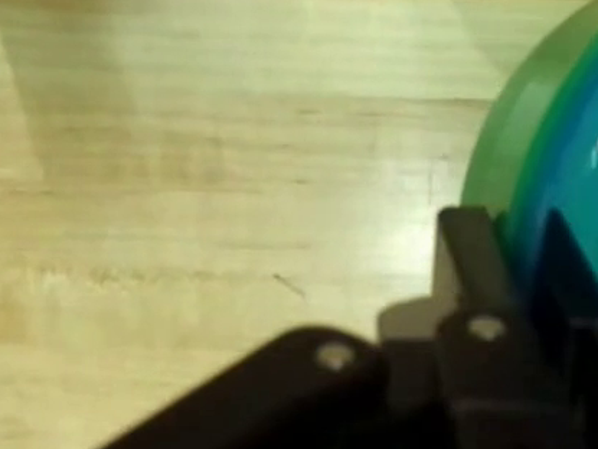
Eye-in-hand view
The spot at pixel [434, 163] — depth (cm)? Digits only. 27.6
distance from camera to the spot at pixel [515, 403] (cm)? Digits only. 10.5
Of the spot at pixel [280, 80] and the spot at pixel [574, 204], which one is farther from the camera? spot at pixel [280, 80]
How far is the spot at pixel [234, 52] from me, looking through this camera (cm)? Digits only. 26.8
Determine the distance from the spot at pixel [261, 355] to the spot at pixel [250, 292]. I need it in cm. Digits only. 17.8
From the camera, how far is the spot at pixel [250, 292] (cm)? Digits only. 29.8
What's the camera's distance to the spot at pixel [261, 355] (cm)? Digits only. 12.0
